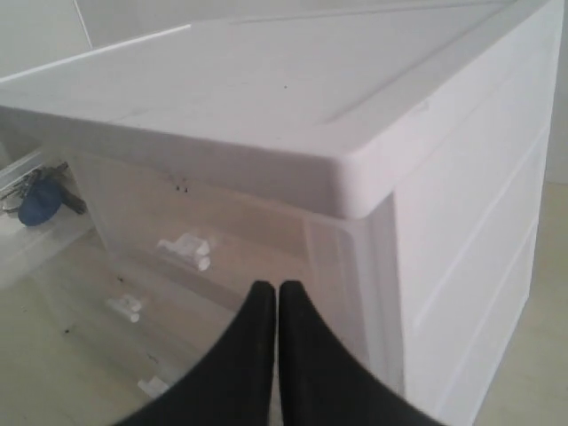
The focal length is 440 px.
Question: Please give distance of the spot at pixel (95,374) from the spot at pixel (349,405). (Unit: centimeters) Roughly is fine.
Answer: 35 cm

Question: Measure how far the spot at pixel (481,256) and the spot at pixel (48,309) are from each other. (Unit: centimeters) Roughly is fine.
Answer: 42 cm

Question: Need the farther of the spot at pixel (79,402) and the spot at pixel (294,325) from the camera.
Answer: the spot at pixel (79,402)

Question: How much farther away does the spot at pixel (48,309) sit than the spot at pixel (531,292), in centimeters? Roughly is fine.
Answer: 8 cm

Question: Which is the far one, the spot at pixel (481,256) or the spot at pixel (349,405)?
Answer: the spot at pixel (481,256)

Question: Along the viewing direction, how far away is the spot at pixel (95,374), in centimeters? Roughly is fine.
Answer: 36 cm

